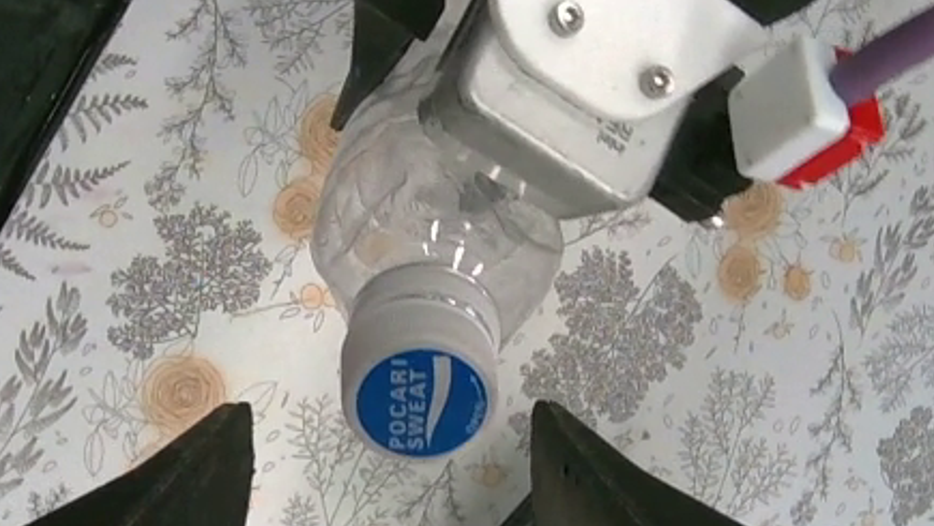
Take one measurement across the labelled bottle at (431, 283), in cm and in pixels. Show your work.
Actual size ≈ 5.6 cm
Edge pixels: (313, 232), (522, 323)
Apparent size = √((522 − 313)² + (323 − 232)²) = 228 px
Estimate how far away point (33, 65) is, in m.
0.383
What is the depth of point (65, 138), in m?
0.385
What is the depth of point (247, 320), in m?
0.411
